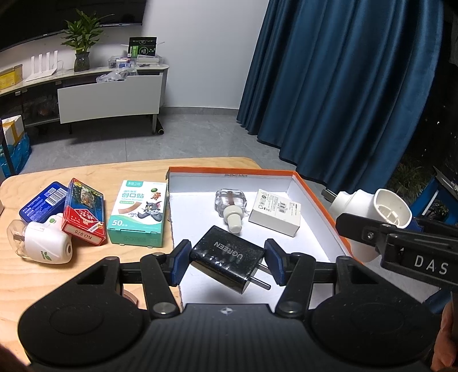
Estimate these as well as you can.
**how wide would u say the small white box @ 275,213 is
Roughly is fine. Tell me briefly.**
7 cm, roughly.

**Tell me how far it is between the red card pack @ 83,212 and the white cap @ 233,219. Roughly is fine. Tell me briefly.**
Around 20 cm, point to point.

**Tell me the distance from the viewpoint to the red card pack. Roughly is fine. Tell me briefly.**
The red card pack sits about 22 cm away.

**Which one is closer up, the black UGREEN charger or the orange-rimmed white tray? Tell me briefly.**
The black UGREEN charger is closest.

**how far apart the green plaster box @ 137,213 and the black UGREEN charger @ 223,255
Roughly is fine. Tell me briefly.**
Looks like 16 cm.

